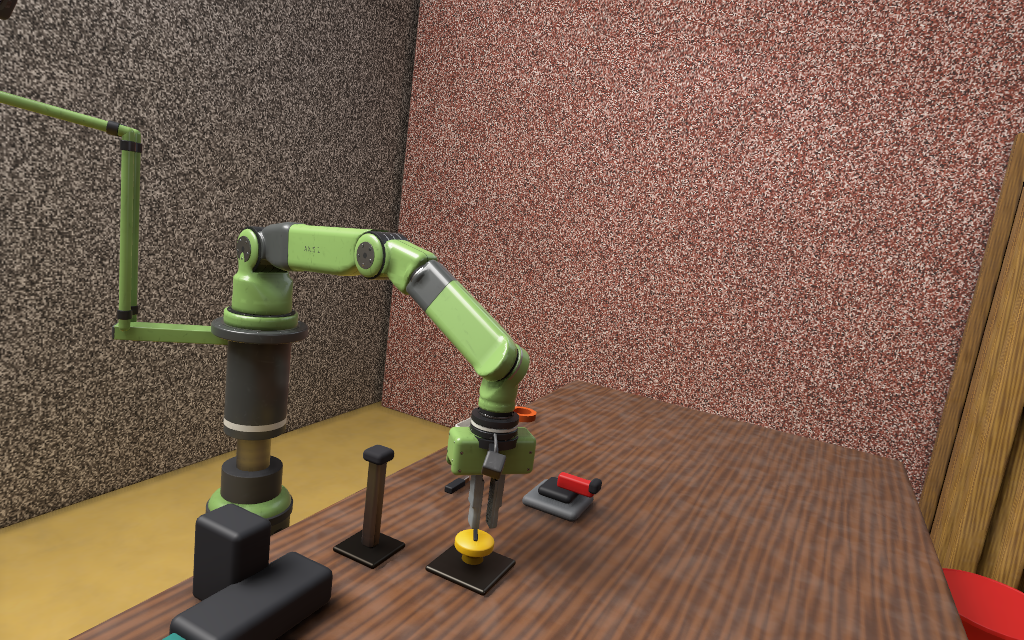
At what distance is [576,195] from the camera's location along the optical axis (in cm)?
292.3

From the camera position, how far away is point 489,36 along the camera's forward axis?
3045mm

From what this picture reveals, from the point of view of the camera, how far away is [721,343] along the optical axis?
2.690 meters

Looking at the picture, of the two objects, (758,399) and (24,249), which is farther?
(758,399)

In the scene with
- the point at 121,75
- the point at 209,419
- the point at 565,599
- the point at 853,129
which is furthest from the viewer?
the point at 209,419

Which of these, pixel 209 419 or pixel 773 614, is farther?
pixel 209 419

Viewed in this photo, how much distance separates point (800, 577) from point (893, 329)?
1.862 meters

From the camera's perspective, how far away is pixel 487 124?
3.097 metres

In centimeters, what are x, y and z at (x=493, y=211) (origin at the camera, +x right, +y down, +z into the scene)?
(-9.4, -55.0, 313.0)

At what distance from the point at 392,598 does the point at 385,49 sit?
297.4 cm

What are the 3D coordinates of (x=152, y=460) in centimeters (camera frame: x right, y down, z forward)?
(-140.3, 54.8, 240.8)

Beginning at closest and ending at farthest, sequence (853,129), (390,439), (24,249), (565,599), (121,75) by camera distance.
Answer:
(565,599) → (24,249) → (121,75) → (853,129) → (390,439)

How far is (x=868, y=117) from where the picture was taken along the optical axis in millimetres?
2363

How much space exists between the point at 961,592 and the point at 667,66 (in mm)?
2191

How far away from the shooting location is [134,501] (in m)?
2.245

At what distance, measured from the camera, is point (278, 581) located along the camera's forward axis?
668 millimetres

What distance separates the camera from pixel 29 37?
5.886 ft

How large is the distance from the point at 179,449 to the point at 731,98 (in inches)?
105.99

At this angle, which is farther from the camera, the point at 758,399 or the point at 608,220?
the point at 608,220

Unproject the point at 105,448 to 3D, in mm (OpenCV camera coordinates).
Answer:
(-1470, 465, 2231)

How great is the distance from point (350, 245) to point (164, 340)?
17.82 inches

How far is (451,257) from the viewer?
10.727ft

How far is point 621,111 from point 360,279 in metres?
1.575
